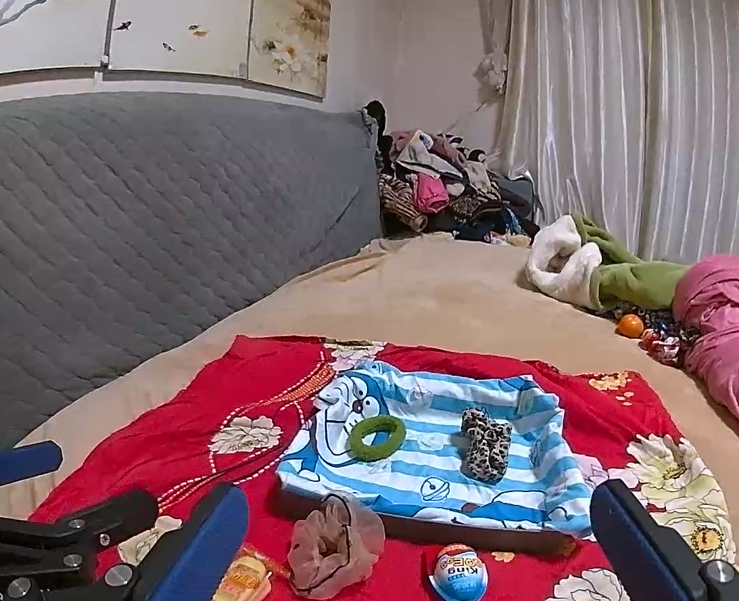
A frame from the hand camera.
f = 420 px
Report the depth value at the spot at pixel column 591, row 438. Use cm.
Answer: 48.9 centimetres
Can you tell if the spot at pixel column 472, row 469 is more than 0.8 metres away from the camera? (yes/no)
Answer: No
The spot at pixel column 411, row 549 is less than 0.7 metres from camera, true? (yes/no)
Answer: Yes
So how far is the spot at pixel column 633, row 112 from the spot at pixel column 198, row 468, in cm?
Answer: 282.4 centimetres
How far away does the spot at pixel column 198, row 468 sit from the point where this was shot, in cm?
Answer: 45.8 centimetres
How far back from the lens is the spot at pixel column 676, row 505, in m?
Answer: 0.342 metres
